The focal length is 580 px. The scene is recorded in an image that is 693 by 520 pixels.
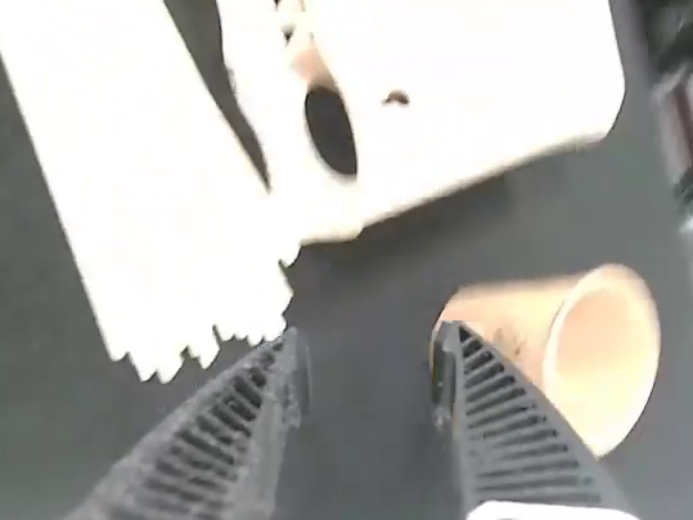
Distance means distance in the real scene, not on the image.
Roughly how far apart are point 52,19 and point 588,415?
282mm

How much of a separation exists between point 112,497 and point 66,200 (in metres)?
0.160

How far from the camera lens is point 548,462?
0.090 m

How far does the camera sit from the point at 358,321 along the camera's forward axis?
28.5 centimetres

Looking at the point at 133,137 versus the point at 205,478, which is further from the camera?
the point at 133,137

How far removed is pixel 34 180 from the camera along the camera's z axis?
21.5 cm

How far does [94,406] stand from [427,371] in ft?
0.532

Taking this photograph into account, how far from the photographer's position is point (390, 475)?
0.293m

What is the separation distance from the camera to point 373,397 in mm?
289

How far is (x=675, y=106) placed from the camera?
4.439 ft

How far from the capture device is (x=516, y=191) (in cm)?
34.5

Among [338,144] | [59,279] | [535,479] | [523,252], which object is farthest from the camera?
[523,252]

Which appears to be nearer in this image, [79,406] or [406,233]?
[79,406]

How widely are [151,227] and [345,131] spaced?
0.339 ft

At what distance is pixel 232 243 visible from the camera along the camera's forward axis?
0.819ft

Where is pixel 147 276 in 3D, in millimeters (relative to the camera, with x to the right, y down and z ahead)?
(-79, 6, 231)

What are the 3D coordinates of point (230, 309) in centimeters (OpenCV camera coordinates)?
(-4.9, 2.1, 24.9)

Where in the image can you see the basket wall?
(463, 86)
